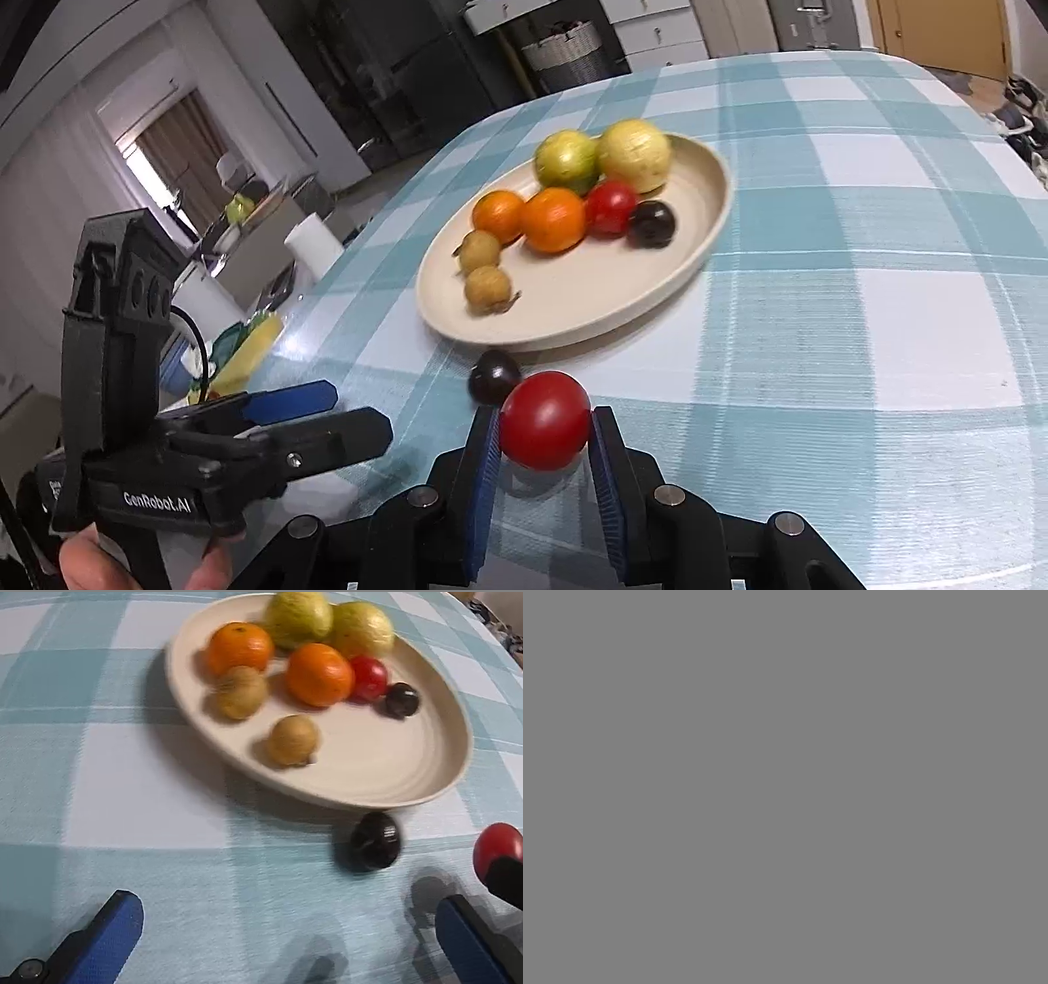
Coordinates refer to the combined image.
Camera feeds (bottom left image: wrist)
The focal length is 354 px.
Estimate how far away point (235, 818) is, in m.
0.16
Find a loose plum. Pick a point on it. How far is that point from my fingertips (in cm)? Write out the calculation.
Where the fingertips would meet: pixel (288, 884), depth: about 13.1 cm
Loose plum: pixel (374, 842), depth: about 15.2 cm
Ahead = object depth - fingertip depth = 15.2 - 13.1 = 2.1 cm
Right of the fingertips: about 3.8 cm
Down from the fingertips: about -1.3 cm
Straight-line distance = sqrt(ahead^2 + right^2 + down^2) = sqrt(2.1^2 + 3.8^2 + (-1.3)^2) = 4.5 cm
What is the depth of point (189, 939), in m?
0.13
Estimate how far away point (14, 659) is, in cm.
17.8
